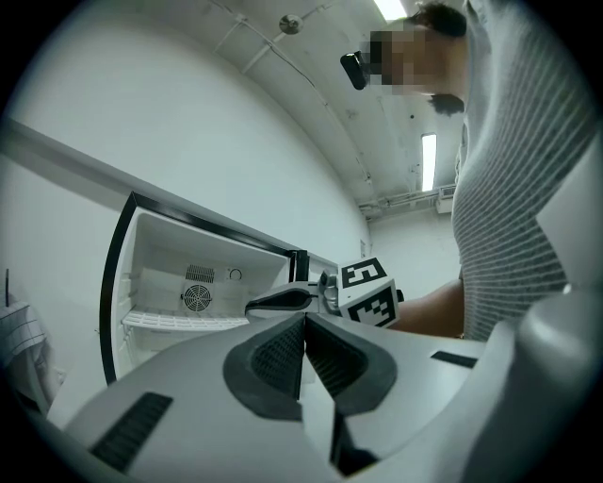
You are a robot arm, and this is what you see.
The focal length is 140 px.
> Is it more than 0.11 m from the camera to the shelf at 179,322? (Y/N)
Y
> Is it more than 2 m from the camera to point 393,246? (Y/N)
Y
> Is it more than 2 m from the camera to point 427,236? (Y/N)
Y
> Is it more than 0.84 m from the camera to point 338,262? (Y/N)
Y
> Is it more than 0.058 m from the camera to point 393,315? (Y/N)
Y
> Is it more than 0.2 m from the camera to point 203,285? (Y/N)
Y
